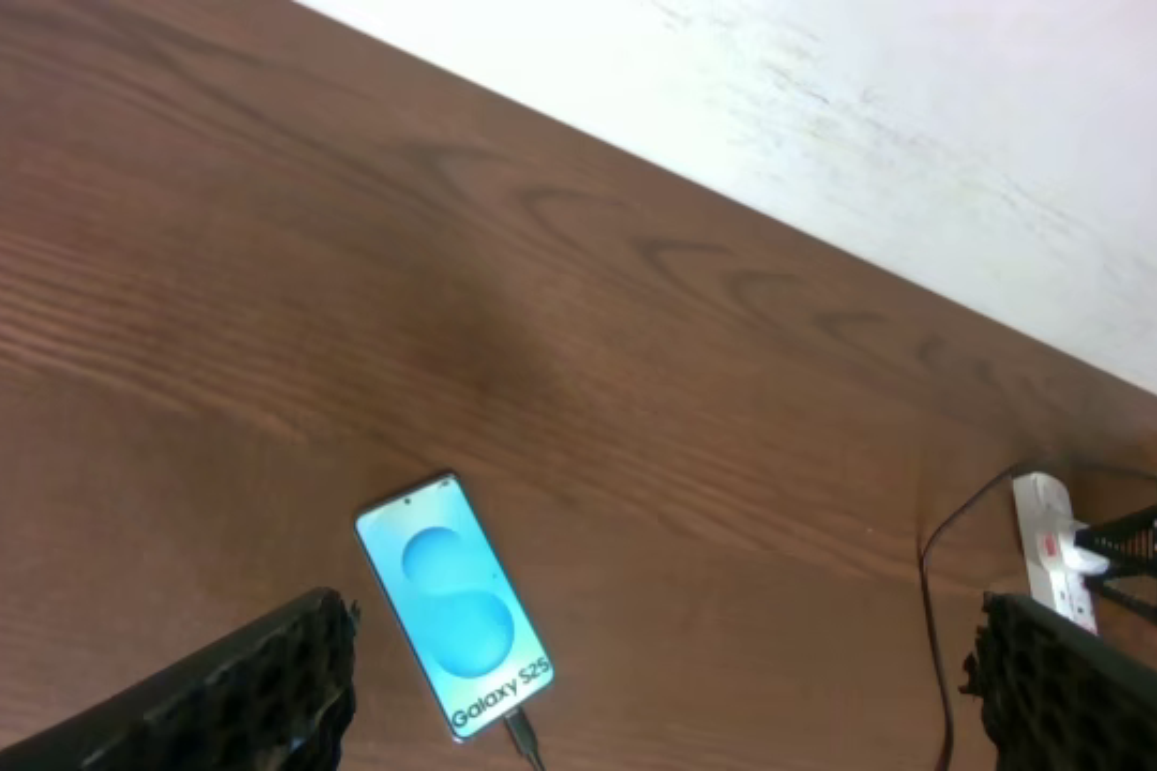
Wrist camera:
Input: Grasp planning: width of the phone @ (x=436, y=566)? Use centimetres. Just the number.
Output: 6.5
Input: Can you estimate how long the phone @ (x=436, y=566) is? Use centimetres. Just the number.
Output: 14.6
